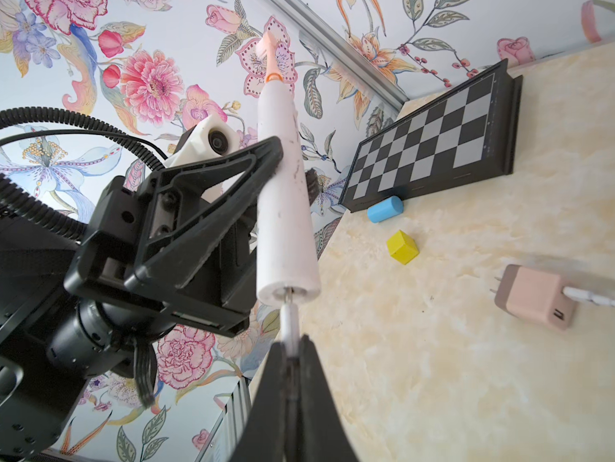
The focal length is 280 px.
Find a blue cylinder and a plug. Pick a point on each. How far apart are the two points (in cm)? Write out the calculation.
Blue cylinder: pixel (386, 208), depth ~ 47.6 cm
Plug: pixel (530, 296), depth ~ 24.0 cm
Gap across the image ~ 7.6 cm
Depth gap = 47.6 - 24.0 = 23.6 cm
Straight-line distance = sqrt(gap across the image**2 + depth gap**2) = sqrt(7.6**2 + 23.6**2) = 24.8 cm
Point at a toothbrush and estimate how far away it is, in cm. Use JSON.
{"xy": [288, 280], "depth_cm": 9.8}
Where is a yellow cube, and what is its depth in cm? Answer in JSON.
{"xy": [403, 250], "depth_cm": 40.1}
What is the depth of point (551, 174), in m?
0.300
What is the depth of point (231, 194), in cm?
12.6
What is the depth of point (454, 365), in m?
0.291
